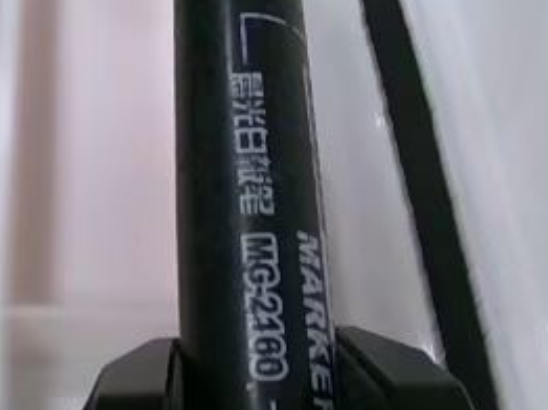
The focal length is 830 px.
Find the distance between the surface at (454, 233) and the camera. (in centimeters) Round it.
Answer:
~17 centimeters
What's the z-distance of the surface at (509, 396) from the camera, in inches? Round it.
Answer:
~6 inches
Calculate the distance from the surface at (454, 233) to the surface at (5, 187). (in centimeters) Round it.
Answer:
~9 centimeters
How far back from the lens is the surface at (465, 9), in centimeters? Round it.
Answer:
~20 centimeters
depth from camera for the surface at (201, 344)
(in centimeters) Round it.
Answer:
~9 centimeters
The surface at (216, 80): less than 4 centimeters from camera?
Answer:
No
